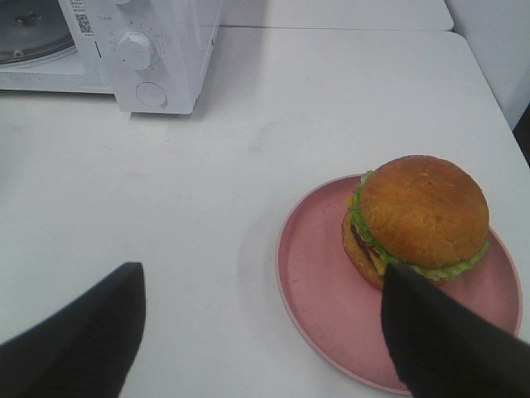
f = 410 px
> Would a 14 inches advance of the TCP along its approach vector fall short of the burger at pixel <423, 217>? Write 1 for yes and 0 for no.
0
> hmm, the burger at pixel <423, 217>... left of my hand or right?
Right, that's it.
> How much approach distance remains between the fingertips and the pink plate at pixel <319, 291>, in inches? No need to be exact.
About 8 inches along the axis.
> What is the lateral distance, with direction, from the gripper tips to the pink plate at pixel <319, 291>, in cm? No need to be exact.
From here, 5 centimetres right.
